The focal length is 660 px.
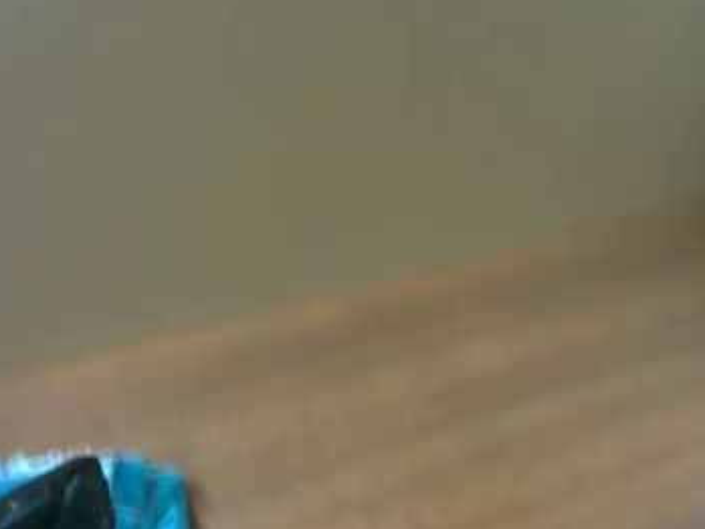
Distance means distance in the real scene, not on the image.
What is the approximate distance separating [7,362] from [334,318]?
31.9cm

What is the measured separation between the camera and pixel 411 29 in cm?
58.2

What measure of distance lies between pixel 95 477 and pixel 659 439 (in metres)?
0.53

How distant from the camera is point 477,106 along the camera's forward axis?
64.7 cm

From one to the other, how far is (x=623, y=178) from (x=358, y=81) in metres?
0.36

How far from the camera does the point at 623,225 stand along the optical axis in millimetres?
787

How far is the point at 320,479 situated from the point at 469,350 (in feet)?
0.64

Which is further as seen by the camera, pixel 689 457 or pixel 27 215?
pixel 27 215

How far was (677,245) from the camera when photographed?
73.9 centimetres

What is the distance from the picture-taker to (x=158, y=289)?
2.228 feet

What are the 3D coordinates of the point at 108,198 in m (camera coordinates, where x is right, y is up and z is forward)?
(-0.213, 0.058, 0.609)

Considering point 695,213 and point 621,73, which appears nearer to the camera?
point 621,73

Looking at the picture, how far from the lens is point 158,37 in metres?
0.54

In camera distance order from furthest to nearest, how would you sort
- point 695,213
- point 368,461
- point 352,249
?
point 695,213 → point 352,249 → point 368,461

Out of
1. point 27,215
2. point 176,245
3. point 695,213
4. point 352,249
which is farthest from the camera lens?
point 695,213

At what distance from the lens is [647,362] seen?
0.59m

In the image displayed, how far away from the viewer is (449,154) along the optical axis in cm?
67.4

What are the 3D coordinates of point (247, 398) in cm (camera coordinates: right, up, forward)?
(-9.5, -12.5, 62.8)

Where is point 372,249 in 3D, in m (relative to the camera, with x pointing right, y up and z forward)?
(0.024, 0.017, 0.721)

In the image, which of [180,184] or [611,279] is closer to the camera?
[180,184]

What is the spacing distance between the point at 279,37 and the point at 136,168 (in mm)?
171

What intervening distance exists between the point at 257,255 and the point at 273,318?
77 mm

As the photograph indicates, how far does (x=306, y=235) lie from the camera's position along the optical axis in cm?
68.8
